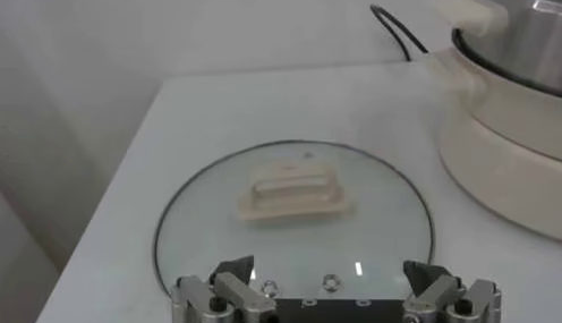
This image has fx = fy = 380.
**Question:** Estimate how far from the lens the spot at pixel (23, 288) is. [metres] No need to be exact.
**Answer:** 0.68m

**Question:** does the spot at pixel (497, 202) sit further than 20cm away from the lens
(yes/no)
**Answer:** yes

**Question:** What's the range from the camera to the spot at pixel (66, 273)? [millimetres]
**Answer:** 351mm

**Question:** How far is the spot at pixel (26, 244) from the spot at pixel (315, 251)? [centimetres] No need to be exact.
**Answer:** 62cm

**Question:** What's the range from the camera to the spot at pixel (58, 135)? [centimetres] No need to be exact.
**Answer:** 70cm

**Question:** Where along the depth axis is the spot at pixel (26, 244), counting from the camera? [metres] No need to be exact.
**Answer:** 0.70m

